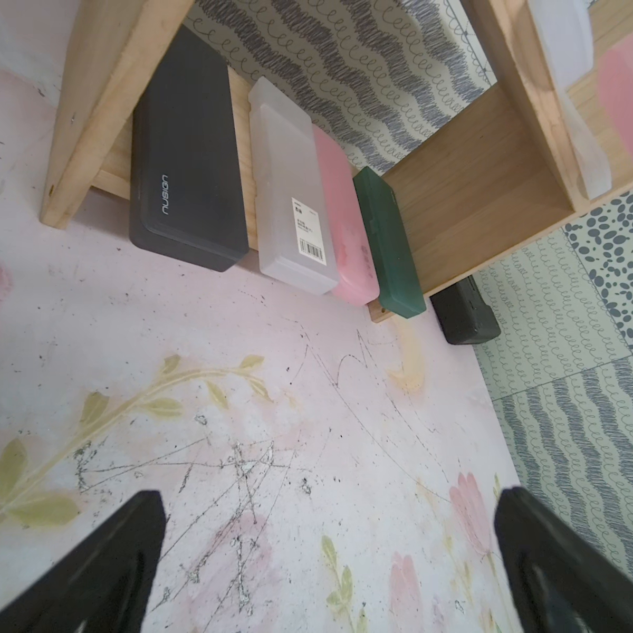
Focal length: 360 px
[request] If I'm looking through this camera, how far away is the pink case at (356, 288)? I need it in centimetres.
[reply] 35.2 centimeters
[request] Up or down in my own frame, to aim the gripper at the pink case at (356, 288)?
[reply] Down
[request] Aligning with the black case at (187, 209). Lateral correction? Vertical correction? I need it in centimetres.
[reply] Left: 8.6 centimeters and up: 4.1 centimeters
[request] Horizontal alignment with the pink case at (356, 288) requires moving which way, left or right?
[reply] Right
